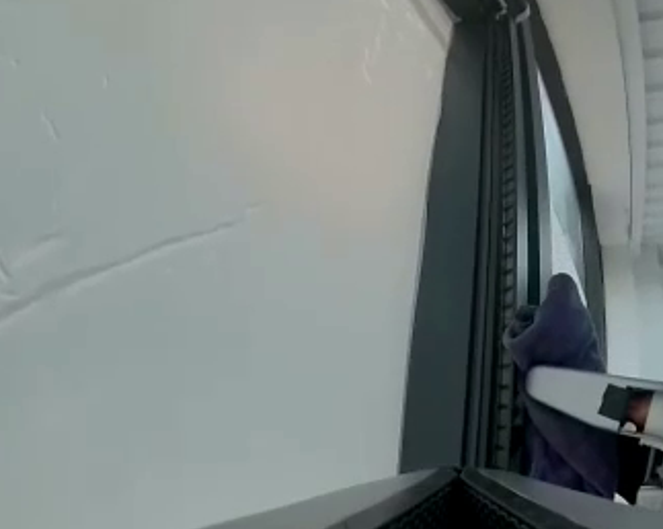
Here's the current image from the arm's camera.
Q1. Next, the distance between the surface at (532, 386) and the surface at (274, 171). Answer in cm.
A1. About 20.6 cm

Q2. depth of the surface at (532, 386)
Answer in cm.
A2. About 15.4 cm

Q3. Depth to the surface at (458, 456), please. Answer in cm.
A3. About 17.7 cm

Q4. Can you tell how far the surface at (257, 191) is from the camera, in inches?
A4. About 7.1 in

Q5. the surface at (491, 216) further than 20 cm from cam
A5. Yes

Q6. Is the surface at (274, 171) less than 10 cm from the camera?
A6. No

